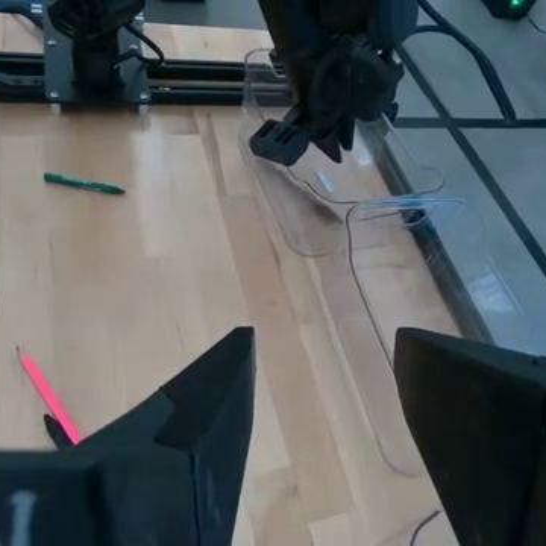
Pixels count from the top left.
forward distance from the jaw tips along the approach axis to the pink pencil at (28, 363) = 28.0 centimetres
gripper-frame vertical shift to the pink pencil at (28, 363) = down: 17.2 centimetres
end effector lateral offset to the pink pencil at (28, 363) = left: 22.9 centimetres
